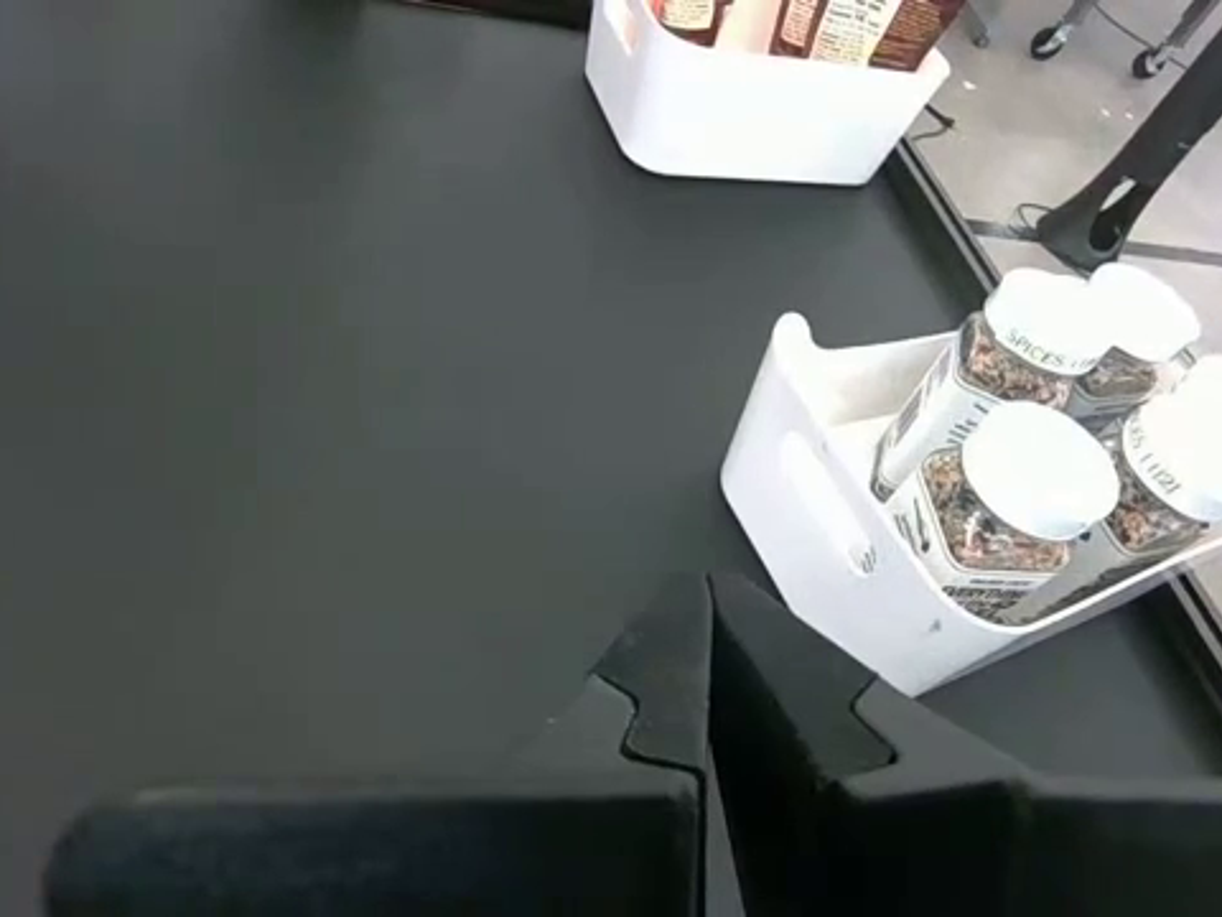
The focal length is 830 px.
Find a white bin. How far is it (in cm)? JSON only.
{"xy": [734, 113], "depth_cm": 46.4}
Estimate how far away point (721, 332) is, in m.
0.42
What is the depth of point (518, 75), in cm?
51.3
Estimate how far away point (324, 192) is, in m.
0.40
